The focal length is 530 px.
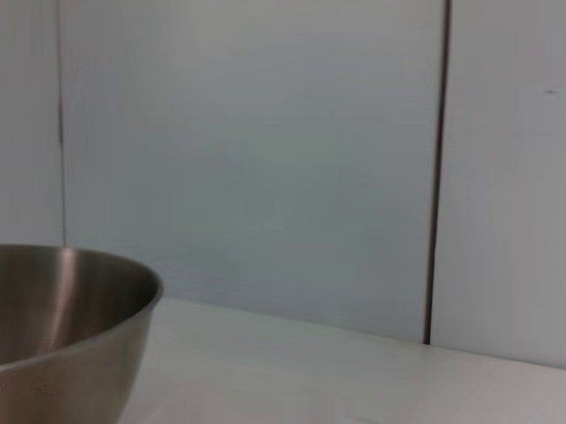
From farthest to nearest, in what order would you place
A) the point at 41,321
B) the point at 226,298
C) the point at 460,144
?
the point at 226,298 > the point at 460,144 > the point at 41,321

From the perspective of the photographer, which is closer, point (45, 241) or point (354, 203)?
point (354, 203)

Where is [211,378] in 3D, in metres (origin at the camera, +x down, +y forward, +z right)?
(0.119, 0.386, -0.055)

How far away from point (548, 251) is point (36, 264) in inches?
14.02

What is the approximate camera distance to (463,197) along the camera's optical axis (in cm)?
42.1

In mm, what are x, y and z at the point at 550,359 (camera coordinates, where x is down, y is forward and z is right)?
(113, 416, 201)

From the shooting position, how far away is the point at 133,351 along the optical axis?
0.229 m

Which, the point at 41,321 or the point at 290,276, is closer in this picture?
the point at 41,321

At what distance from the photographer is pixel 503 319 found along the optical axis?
1.393 ft

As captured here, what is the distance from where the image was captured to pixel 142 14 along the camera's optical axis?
1.678 feet

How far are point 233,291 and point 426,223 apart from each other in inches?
7.85

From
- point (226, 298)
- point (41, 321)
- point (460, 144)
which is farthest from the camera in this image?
point (226, 298)

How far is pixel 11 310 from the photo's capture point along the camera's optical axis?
325 mm

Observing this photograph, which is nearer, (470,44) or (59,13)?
(470,44)

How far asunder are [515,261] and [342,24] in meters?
0.232

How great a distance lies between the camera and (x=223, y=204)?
1.675 ft

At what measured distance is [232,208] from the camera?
0.507 meters

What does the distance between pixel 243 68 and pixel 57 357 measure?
13.53 inches

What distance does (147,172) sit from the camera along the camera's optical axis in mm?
539

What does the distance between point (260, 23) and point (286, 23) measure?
2.5 cm

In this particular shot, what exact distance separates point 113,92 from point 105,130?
0.040 metres

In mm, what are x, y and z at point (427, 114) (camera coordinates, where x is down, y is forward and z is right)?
(-78, 422, 109)

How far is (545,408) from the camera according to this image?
35.9 cm
